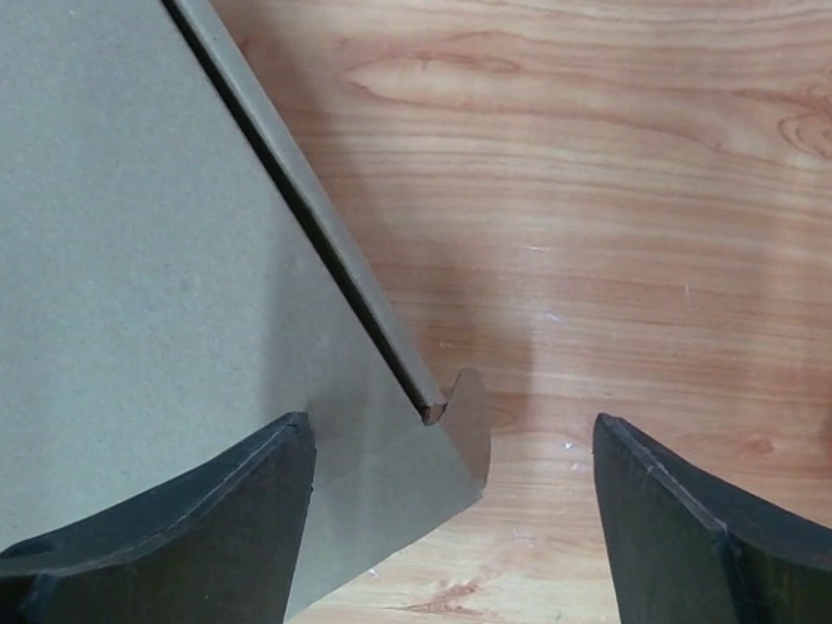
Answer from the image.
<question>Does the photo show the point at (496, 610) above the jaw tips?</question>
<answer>No.</answer>
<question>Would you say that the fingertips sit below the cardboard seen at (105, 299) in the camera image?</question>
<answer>Yes.</answer>
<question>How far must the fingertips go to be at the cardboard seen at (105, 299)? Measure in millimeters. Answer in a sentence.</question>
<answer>The cardboard seen at (105, 299) sits 79 millimeters from the gripper's fingertips.</answer>
